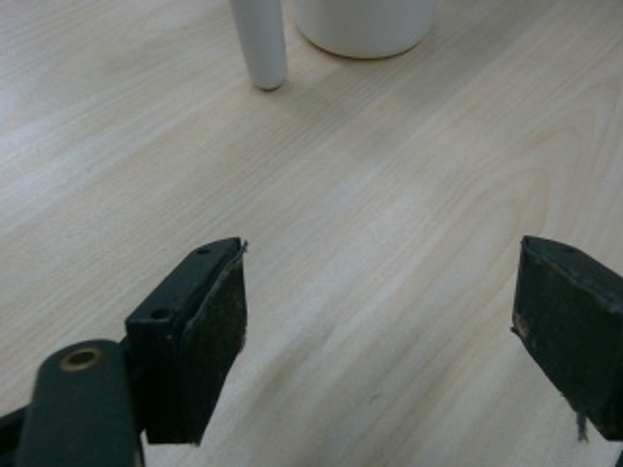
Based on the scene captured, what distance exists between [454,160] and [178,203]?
0.354 ft

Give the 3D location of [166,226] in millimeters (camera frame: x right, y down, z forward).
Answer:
(-51, -2, 156)

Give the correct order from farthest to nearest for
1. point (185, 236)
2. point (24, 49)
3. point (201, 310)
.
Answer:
point (24, 49), point (185, 236), point (201, 310)

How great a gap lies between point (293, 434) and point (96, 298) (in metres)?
0.077

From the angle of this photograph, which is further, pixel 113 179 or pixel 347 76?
pixel 347 76

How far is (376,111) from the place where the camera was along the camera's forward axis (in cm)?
18.2

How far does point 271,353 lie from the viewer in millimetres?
128

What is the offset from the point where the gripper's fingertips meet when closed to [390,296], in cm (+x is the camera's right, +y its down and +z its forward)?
(0.6, 1.3, 2.3)

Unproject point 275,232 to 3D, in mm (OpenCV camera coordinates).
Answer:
(-12, 0, 151)

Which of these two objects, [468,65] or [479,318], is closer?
[479,318]

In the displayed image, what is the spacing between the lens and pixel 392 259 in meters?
0.142

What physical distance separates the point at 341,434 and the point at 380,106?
133 mm

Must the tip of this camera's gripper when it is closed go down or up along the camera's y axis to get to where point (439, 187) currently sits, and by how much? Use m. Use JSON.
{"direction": "up", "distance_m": 0.025}

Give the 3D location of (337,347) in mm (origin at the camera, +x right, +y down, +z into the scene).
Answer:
(8, 34, 128)

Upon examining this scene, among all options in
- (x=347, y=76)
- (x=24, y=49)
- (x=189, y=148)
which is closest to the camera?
(x=189, y=148)

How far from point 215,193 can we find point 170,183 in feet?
0.060

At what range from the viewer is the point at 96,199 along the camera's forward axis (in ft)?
0.539

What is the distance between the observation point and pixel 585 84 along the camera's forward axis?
186 mm

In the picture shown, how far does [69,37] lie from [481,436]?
0.253 metres

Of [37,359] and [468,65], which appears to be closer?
[37,359]

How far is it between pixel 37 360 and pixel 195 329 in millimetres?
89

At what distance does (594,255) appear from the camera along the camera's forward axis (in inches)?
5.42

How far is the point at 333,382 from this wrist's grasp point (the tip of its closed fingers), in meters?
0.039

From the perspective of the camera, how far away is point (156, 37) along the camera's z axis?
0.720 feet

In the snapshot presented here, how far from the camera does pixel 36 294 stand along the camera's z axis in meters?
0.144

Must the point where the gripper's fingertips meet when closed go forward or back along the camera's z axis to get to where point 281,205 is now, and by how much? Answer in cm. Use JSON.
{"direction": "forward", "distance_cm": 4.6}

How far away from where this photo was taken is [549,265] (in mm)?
79
